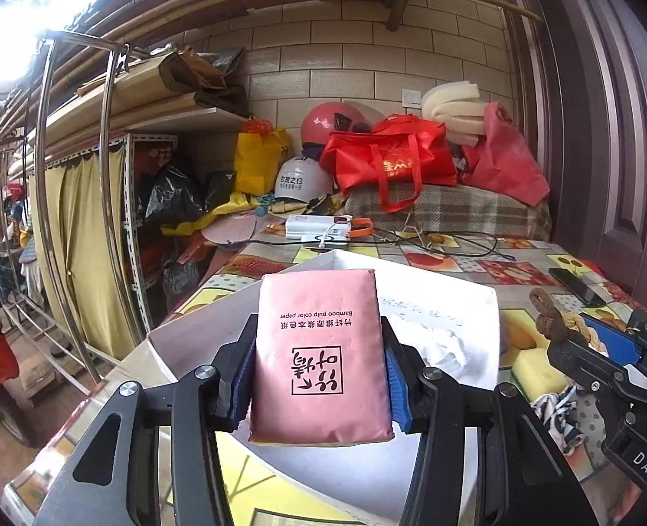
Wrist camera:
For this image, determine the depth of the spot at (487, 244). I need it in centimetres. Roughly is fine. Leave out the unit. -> 59
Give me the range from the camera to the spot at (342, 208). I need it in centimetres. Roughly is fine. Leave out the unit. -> 83
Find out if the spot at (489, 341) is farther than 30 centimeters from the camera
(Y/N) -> N.
